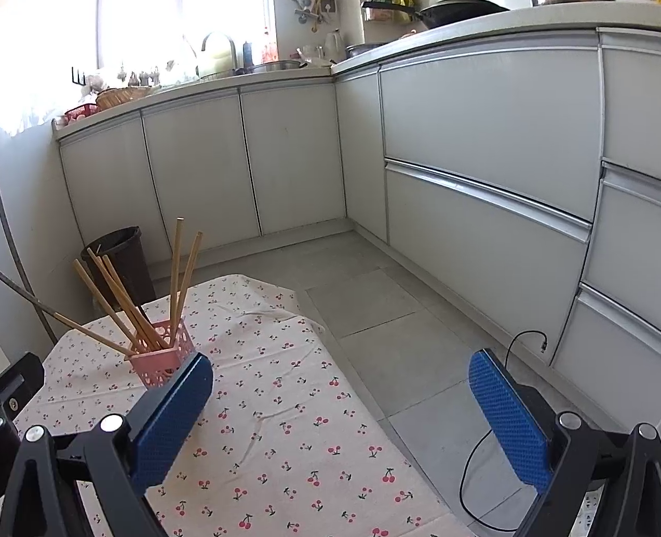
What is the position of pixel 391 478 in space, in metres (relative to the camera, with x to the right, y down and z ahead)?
(0.060, 0.214, 0.271)

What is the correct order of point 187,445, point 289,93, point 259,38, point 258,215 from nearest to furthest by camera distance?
point 187,445 → point 289,93 → point 258,215 → point 259,38

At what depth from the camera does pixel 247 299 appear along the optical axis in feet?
1.97

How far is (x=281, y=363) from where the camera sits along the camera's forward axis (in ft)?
1.47

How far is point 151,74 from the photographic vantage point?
136.7cm

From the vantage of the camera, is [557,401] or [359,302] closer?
[557,401]

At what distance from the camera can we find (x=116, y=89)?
1.00m

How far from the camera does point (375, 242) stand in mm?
1359

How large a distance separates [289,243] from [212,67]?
1.04m

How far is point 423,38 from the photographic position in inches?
24.04

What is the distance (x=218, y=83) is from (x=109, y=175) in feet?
1.88

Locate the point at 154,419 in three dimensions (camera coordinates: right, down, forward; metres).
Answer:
(-0.048, 0.041, 0.070)

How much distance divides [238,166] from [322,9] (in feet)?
3.93

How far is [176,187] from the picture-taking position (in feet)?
3.85

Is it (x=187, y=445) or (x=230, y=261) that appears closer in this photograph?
(x=187, y=445)

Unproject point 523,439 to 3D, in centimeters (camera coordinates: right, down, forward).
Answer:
(5.3, 4.7, 6.7)

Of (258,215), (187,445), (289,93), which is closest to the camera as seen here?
(187,445)

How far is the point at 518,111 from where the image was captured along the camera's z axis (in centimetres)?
47.7

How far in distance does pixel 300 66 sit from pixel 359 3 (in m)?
0.54

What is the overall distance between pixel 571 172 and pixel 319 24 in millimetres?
1754

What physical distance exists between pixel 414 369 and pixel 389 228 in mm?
561

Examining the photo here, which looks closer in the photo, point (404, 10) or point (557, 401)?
point (557, 401)

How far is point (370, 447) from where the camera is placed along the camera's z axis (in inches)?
12.20
